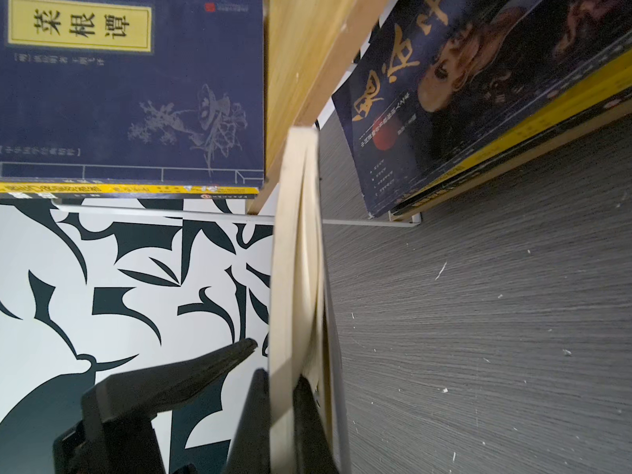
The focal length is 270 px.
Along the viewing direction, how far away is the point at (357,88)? 29.4 centimetres.
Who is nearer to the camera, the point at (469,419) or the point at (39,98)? The point at (39,98).
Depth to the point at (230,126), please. 18.1 centimetres.
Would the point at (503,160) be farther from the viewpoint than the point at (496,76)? Yes.
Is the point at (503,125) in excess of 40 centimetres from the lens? No.
